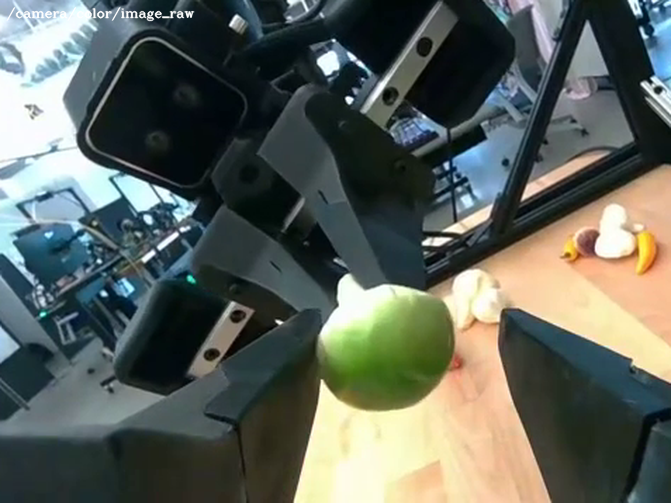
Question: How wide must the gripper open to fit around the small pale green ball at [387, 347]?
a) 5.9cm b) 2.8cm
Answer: b) 2.8cm

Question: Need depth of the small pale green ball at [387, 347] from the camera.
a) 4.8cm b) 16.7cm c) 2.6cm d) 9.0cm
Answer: d) 9.0cm

